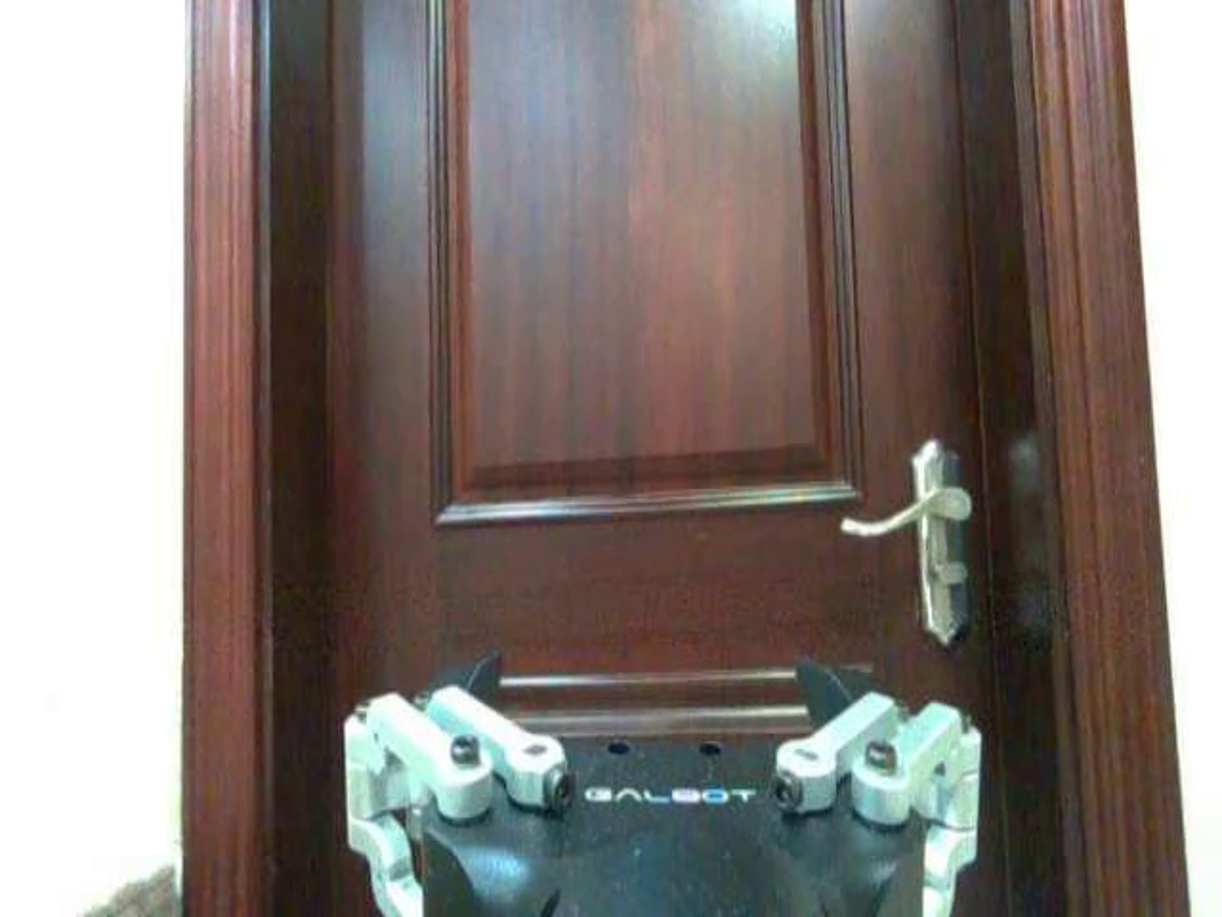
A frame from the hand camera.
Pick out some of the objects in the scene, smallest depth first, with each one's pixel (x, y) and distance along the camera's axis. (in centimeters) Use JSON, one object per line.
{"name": "silver door handle", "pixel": [940, 509], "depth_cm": 57.8}
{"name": "brown wooden door", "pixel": [634, 304], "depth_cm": 66.1}

